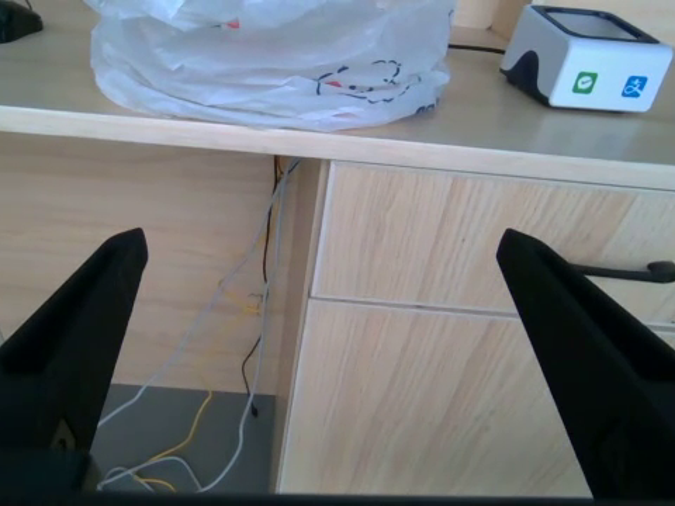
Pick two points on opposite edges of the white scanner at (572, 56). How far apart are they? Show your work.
Physical span ≈ 13.4 cm
Endpoints: (515, 33), (657, 92)
Span in pixels = sqrt((657 - 515)^2 + (92 - 33)^2) = 154 px
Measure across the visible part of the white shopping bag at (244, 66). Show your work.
Physical span ≈ 24.9 cm
Endpoints: (90, 66), (445, 66)
Span in pixels = 445 - 90 = 355 px
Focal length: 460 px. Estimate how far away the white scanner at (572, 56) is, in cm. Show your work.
Depth = focal length * physical span / span in pixels = 460 * 13.4 / 154 = 40.0 cm
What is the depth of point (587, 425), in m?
0.09
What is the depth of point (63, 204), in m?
0.86
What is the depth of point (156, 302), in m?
1.01
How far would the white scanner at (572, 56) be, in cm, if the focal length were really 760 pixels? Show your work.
Depth = focal length * physical span / span in pixels = 760 * 13.4 / 154 = 66.1 cm
